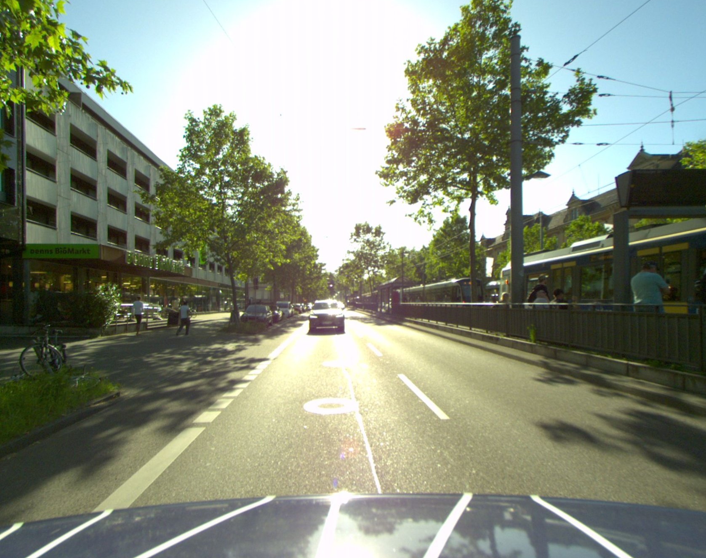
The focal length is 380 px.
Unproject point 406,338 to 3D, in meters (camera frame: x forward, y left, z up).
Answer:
(16.17, -2.22, -2.55)

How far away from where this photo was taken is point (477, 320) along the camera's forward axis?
43.0 ft

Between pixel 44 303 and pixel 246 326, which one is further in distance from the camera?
pixel 246 326

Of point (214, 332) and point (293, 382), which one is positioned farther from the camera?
point (214, 332)

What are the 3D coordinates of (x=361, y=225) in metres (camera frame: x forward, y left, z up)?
(49.45, -1.05, 6.71)

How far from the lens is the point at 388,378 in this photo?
8.16m

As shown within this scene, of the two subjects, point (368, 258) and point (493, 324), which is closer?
point (493, 324)

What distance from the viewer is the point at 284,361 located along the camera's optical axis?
426 inches

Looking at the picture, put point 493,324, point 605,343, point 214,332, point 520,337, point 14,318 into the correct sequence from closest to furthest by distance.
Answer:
1. point 605,343
2. point 520,337
3. point 493,324
4. point 14,318
5. point 214,332

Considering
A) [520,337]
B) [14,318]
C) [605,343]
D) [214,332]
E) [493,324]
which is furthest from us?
[214,332]

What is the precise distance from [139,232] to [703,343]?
3541 centimetres

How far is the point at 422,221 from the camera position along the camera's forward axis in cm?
1968

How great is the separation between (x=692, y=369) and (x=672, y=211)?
3.42 meters

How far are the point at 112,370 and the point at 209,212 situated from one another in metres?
10.5

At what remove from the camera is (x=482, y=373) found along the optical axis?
8.45m

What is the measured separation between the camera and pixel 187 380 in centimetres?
854

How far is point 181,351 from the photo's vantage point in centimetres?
1292

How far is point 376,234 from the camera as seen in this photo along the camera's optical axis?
159ft

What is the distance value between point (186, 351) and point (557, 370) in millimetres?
10993

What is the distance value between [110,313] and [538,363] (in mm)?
17030

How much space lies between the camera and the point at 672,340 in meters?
5.81

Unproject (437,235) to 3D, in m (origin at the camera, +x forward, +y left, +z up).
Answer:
(50.72, -10.83, 5.58)

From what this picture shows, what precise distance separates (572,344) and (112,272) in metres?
25.6
